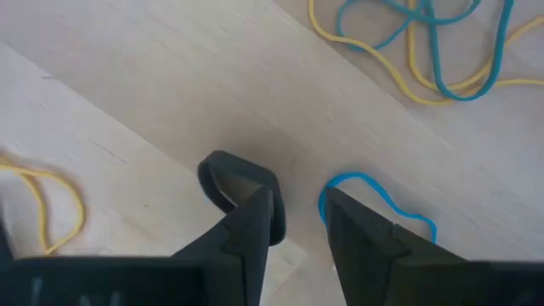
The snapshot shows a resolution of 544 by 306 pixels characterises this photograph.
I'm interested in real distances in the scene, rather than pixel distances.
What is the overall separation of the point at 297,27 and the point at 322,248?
0.118m

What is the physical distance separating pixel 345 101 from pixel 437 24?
5.2 centimetres

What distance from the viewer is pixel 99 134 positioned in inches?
5.75

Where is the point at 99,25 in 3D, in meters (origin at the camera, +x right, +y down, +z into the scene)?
(-0.082, -0.060, 0.131)

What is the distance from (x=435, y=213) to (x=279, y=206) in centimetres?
8.5

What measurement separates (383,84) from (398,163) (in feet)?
0.136

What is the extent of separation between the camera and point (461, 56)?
0.127 metres

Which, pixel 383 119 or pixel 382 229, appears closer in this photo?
pixel 382 229

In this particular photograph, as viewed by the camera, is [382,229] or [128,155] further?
[128,155]

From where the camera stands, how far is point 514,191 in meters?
0.144

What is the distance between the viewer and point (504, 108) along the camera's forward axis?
0.132 metres

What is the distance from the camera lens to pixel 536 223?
0.148m

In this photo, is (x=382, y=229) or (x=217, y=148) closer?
(x=382, y=229)

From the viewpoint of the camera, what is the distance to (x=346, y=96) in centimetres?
13.5

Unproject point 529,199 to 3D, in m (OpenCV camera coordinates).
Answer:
(0.136, 0.025, 0.144)

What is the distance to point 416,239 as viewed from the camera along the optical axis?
2.62 inches

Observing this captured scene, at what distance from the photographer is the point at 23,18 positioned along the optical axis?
13.2cm
